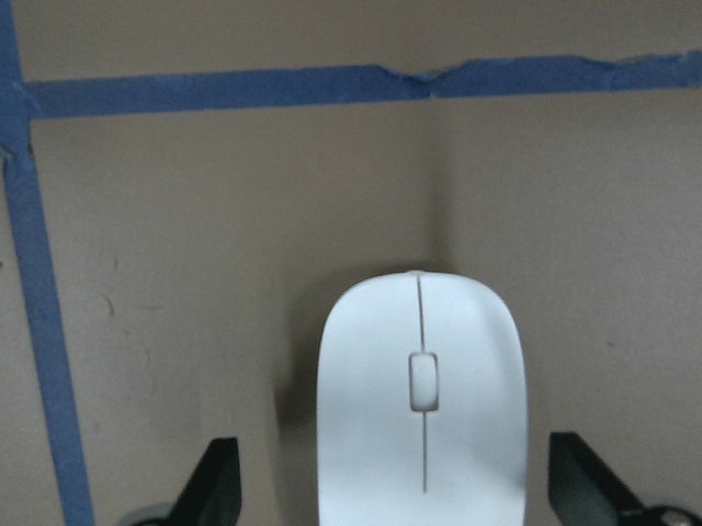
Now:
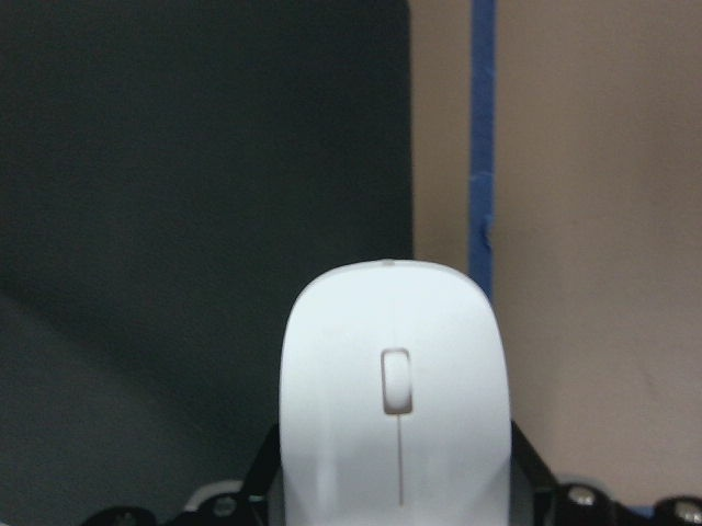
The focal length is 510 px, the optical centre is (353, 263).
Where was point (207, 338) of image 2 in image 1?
out of view
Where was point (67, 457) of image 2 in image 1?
out of view
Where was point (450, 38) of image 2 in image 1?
out of view
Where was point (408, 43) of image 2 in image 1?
out of view
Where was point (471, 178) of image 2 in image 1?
out of view
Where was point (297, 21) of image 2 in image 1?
out of view
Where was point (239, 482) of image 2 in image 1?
on the gripper
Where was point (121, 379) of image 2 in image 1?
out of view
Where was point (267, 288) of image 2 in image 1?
out of view
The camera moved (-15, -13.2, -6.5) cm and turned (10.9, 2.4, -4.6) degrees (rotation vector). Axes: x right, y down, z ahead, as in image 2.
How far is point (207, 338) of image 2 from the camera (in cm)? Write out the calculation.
Same point in image 1: out of view, so can't triangulate
Depth ≈ 19.9 cm
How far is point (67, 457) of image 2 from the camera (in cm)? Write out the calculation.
Same point in image 1: out of view, so can't triangulate
Depth ≈ 19.9 cm
